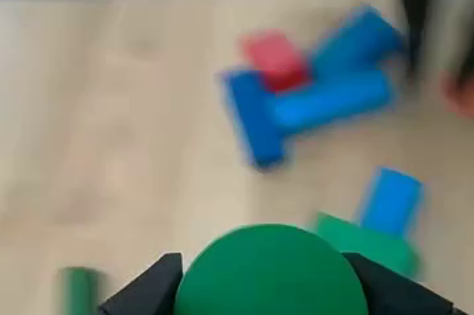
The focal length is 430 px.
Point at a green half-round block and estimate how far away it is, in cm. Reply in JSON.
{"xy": [269, 281], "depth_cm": 8.4}
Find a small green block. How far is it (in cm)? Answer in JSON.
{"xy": [387, 249], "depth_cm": 22.1}
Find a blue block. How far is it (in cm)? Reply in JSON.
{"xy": [389, 208], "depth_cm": 24.8}
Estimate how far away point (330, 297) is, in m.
0.083
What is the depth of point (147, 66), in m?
0.333
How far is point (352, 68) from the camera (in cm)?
28.7
